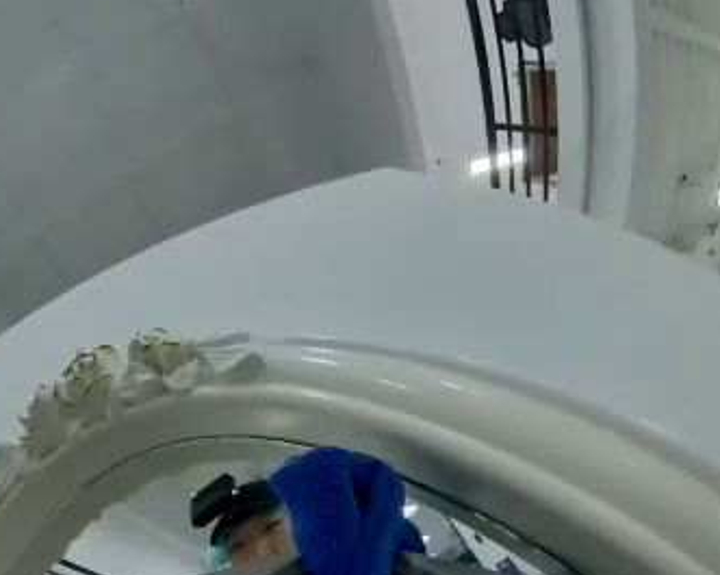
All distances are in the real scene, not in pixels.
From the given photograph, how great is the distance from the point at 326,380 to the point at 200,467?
12.7 centimetres

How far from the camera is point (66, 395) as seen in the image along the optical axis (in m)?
0.17

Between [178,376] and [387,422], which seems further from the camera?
[178,376]

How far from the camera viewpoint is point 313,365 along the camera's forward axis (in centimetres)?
14.8

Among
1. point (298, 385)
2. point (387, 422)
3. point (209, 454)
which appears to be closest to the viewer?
point (387, 422)

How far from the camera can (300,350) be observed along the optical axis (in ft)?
0.53

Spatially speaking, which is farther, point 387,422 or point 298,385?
point 298,385

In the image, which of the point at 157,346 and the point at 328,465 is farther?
the point at 157,346

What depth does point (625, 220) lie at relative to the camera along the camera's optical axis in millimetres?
1932

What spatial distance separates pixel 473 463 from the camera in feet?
0.31

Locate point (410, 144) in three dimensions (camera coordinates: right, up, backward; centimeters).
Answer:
(59.0, 170.3, -392.2)

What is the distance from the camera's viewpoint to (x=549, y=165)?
101.15 inches

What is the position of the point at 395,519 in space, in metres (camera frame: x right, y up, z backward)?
(0.012, -0.071, -0.084)

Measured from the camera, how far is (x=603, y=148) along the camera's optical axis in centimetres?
187.7

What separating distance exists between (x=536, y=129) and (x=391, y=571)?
311.6 cm

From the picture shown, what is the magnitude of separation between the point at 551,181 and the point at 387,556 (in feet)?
10.48

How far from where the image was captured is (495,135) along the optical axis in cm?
286.6

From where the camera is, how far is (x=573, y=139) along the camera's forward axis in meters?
1.99

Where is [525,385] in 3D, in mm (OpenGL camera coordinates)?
(63, -34, -111)

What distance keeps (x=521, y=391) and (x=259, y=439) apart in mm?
136

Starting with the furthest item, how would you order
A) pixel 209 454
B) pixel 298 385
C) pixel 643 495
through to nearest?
pixel 209 454 > pixel 298 385 > pixel 643 495

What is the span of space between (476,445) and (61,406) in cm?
25.9

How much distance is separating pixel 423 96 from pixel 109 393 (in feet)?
14.25
